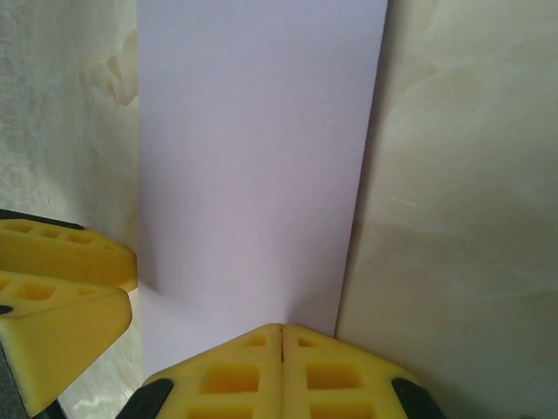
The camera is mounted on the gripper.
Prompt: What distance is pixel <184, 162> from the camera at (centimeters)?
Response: 11.6 cm

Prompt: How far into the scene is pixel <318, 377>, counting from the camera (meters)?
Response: 0.072 m

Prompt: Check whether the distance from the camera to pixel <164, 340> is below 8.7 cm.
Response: No

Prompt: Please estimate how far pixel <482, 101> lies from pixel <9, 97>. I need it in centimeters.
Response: 34.7 cm

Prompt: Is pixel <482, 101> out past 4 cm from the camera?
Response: Yes

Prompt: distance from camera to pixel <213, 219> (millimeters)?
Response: 110 mm

